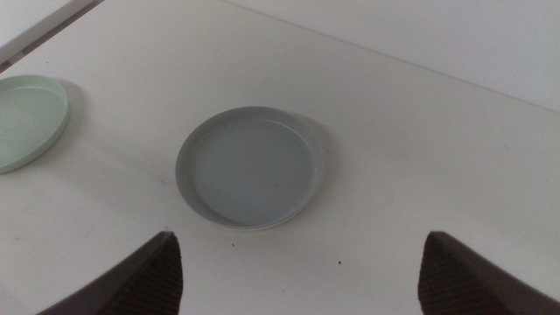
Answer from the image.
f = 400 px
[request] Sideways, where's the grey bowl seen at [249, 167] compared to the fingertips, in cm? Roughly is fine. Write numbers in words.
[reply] left by five centimetres
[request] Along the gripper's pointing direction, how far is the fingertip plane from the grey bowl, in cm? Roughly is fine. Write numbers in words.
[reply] thirty-seven centimetres
